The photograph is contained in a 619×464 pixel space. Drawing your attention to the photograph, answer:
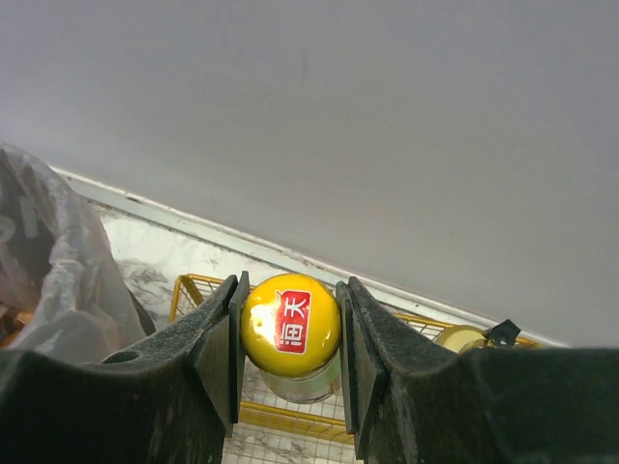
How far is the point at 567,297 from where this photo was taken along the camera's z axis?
1.331 ft

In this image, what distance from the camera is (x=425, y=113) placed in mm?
268

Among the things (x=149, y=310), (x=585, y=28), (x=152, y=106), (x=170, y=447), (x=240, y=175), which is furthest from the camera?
(x=149, y=310)

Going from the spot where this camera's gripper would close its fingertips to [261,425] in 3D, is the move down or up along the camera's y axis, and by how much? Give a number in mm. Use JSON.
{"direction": "down", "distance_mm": 199}

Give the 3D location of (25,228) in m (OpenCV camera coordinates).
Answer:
(-0.263, -0.006, 0.344)

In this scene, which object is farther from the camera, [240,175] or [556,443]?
[240,175]

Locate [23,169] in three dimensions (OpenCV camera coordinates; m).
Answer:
(-0.218, -0.049, 0.282)

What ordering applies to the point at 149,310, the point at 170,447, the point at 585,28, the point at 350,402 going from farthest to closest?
the point at 149,310
the point at 585,28
the point at 350,402
the point at 170,447

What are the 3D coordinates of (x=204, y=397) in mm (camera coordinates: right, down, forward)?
(-22, 33, 76)

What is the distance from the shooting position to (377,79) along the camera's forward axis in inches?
10.18

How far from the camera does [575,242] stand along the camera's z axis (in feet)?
1.077

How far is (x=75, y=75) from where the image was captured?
382mm

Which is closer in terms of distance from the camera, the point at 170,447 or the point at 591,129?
the point at 170,447

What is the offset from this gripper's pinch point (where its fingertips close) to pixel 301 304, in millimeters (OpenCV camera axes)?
(2, 1, -36)

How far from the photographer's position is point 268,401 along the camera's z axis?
0.447 meters

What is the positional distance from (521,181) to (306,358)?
25.5 centimetres

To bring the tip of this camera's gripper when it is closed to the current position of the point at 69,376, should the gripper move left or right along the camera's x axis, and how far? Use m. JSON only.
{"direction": "left", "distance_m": 0.019}

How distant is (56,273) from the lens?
230 mm

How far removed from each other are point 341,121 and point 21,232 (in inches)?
12.11

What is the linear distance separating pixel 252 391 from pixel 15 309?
0.949ft

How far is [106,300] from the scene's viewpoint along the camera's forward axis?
0.852ft

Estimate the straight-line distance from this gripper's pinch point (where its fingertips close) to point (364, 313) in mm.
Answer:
52

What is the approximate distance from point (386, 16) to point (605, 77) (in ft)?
0.424

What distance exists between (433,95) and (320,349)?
0.207 m

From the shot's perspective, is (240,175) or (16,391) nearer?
(16,391)

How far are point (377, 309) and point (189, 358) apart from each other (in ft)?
0.170

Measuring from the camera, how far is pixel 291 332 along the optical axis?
0.362 ft
